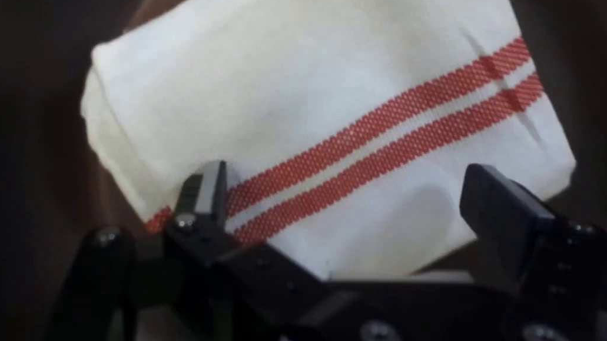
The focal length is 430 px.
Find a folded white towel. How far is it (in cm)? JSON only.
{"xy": [307, 70], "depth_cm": 15.4}
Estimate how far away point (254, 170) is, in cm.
16.0
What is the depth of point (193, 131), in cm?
15.6
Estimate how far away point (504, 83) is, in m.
0.153
